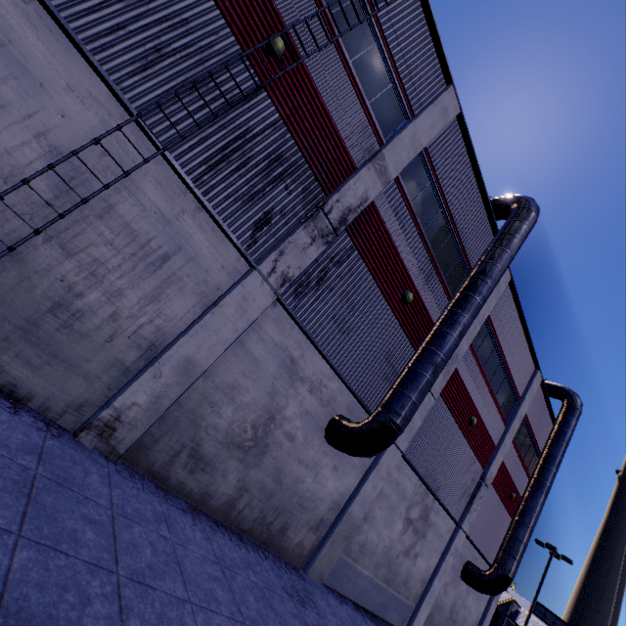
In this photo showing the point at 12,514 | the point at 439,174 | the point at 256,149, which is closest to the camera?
the point at 12,514

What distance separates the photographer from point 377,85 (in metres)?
9.49

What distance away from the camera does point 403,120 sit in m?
10.3

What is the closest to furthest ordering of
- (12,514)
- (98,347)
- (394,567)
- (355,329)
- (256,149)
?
(12,514), (98,347), (256,149), (355,329), (394,567)

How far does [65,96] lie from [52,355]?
14.9ft

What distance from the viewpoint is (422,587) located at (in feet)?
45.8

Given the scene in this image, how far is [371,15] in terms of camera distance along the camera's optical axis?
8539 millimetres

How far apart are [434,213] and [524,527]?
53.9 ft

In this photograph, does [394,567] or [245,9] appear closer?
[245,9]

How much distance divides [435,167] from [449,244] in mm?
2952

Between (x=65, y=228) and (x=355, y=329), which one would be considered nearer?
(x=65, y=228)

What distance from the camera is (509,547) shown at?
1563cm

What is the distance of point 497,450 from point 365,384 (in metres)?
11.2

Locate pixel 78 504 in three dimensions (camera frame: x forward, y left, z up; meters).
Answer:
(4.36, 3.26, -2.66)

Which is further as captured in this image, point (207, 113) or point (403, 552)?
point (403, 552)

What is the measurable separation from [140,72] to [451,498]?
18568 millimetres

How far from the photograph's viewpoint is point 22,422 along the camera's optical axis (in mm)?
4988

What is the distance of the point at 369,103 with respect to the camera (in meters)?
9.35

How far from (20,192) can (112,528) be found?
552 cm

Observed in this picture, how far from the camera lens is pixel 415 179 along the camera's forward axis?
10938 mm

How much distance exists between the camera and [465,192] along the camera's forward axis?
1253 cm

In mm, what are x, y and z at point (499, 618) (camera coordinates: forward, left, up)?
(46406, -27626, -45319)

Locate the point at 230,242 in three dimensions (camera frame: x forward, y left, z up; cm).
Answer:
(730, 193, 165)
